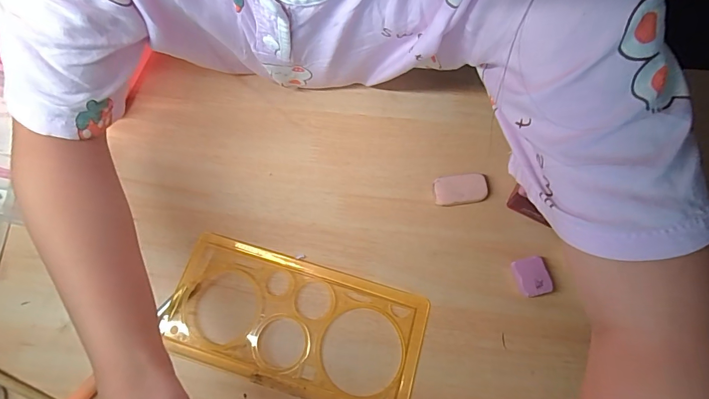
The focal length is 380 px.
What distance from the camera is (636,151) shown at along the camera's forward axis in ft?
0.492

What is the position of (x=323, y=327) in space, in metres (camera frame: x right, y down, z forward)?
(-0.025, 0.105, 0.309)

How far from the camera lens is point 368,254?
0.329 m

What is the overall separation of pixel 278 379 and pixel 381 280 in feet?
0.366

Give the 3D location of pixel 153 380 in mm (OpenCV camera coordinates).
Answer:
(-99, 89, 186)

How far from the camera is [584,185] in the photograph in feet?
0.526

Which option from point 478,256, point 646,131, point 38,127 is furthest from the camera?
point 478,256

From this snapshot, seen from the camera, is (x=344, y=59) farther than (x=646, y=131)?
Yes

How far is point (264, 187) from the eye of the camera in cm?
35.8

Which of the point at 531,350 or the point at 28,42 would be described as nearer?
the point at 28,42

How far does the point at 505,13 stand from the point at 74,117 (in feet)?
0.835

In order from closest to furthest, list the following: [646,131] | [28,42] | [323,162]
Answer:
[646,131]
[28,42]
[323,162]

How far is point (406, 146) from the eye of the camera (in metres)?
0.366

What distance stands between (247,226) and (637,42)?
298 mm

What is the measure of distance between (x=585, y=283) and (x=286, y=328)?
221 mm

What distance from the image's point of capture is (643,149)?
14.9 cm

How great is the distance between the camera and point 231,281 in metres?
0.326

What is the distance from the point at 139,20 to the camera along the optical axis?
23.6cm

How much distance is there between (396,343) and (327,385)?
0.063 m

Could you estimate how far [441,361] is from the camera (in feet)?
0.982

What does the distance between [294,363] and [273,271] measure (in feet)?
0.250

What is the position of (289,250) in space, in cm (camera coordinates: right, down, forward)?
(-5.7, 4.5, 33.3)

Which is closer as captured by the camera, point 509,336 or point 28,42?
point 28,42
